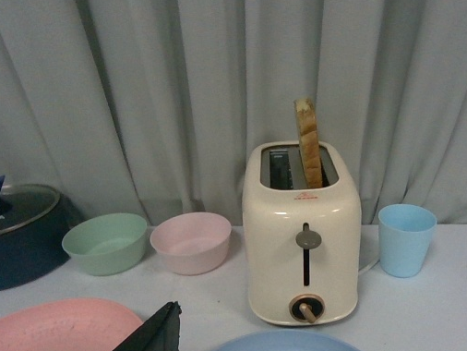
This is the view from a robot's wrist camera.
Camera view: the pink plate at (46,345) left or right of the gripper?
Left
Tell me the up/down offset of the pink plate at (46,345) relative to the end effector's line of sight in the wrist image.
Down: 25.5 centimetres
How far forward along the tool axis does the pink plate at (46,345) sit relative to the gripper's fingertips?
About 20.6 centimetres
